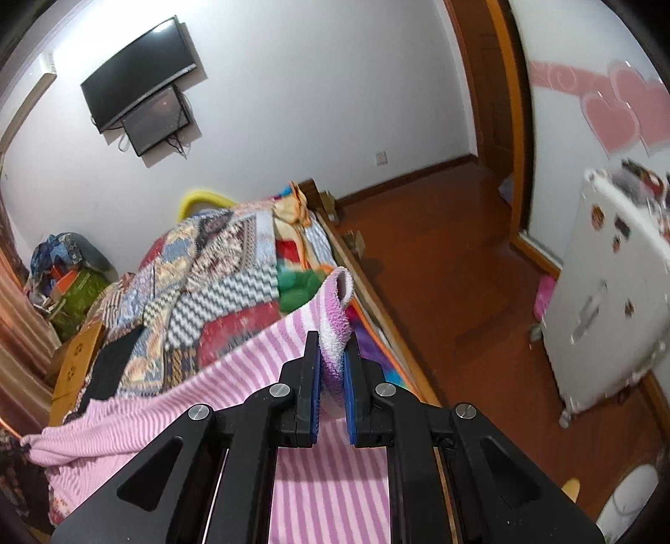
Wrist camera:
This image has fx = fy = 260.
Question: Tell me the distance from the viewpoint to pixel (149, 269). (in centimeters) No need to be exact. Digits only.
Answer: 70

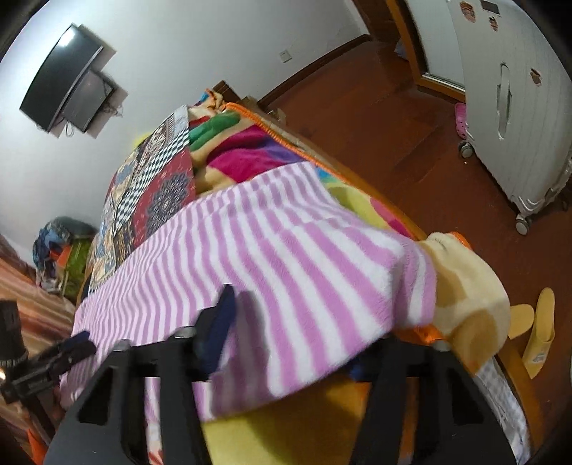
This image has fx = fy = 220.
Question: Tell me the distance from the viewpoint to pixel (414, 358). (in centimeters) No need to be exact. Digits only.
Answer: 6

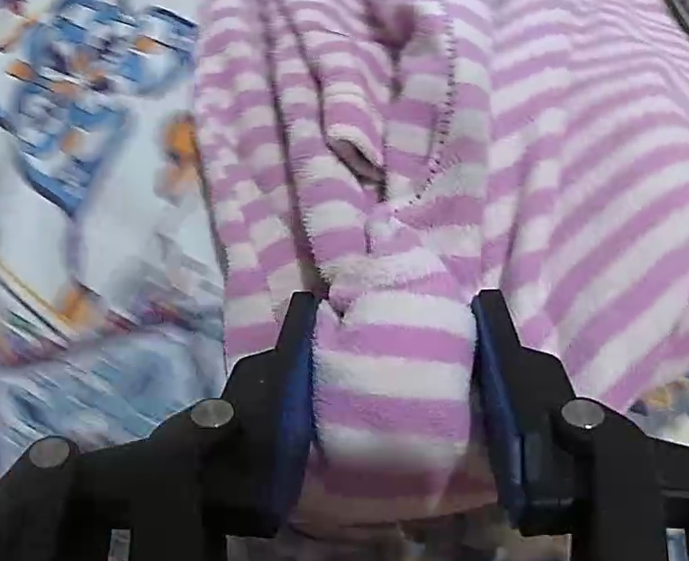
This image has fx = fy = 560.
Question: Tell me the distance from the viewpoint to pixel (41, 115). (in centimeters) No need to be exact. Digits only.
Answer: 16

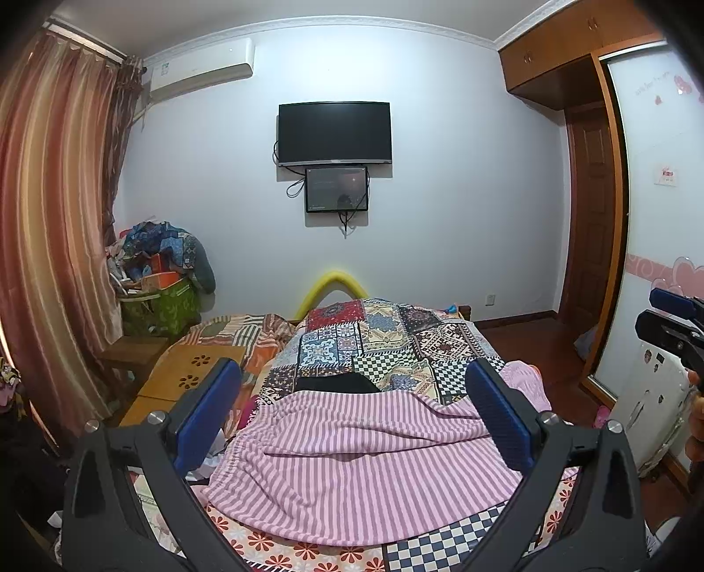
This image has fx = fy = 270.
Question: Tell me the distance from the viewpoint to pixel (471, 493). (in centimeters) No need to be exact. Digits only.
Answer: 32

